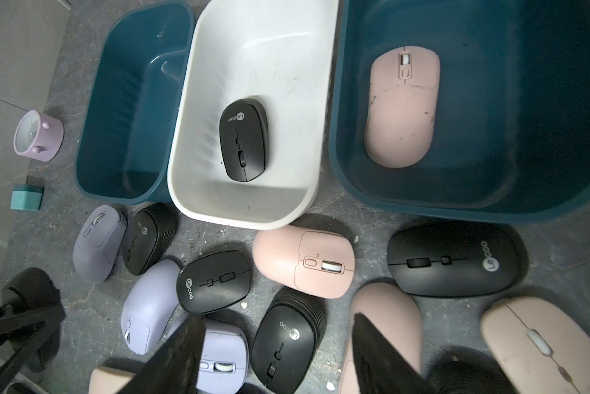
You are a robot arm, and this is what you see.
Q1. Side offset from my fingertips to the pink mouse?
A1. 0.104 m right

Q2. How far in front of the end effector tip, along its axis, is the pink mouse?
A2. 0.143 m

